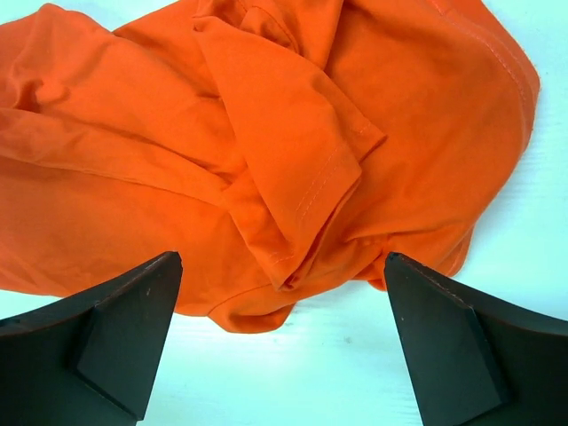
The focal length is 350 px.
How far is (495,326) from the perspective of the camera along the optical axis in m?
0.070

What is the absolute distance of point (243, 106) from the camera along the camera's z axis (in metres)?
0.223

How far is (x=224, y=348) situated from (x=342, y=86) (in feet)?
0.697

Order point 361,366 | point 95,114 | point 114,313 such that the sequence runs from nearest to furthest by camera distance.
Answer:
point 114,313, point 361,366, point 95,114

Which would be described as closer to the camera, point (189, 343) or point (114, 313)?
point (114, 313)

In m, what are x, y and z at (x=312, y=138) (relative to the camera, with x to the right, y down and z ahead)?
(0.019, -0.043, 0.208)

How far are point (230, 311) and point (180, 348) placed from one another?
84 millimetres

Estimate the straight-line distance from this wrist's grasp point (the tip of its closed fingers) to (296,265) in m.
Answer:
0.047

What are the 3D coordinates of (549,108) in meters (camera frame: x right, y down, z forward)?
(0.162, -0.062, 0.208)

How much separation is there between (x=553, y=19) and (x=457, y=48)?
0.068 meters

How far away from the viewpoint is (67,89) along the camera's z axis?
28.1cm

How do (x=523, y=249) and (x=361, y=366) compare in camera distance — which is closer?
(x=523, y=249)

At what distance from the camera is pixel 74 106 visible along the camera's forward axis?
283 millimetres

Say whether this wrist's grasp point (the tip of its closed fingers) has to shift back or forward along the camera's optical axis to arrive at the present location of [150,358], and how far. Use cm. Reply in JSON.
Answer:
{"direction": "back", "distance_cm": 3.2}

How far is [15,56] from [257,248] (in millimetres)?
272

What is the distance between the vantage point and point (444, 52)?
0.199 meters

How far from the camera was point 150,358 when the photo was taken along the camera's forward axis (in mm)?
117

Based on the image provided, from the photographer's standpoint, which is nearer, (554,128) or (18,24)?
(554,128)

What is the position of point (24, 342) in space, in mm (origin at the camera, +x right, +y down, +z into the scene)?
(-46, 23, 62)

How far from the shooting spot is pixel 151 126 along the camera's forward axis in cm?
25.9

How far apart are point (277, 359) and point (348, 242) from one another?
115 millimetres

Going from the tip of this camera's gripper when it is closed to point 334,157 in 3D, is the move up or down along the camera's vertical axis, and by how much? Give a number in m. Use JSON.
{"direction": "up", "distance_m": 0.052}

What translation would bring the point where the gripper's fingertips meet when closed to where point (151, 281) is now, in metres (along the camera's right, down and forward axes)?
(-0.044, 0.003, -0.031)

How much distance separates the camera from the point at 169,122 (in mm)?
252

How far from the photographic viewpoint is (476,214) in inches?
7.65

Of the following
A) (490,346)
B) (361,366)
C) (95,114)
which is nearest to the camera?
(490,346)

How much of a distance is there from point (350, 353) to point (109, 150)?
0.773 feet
